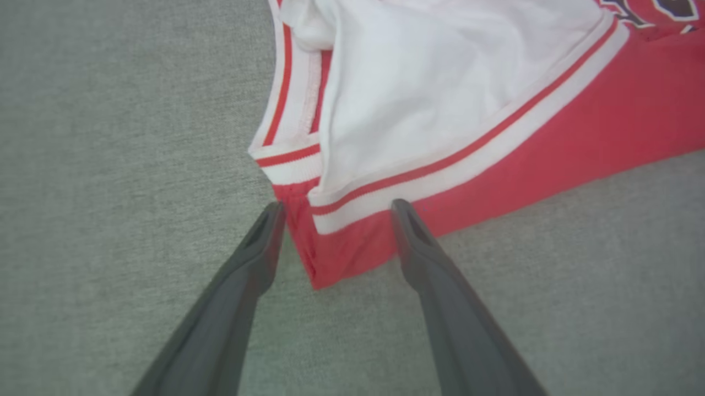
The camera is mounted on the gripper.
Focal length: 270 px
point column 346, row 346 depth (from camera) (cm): 11.0
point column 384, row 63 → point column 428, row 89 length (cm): 2.2
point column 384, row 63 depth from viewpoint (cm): 11.2
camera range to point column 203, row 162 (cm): 12.3
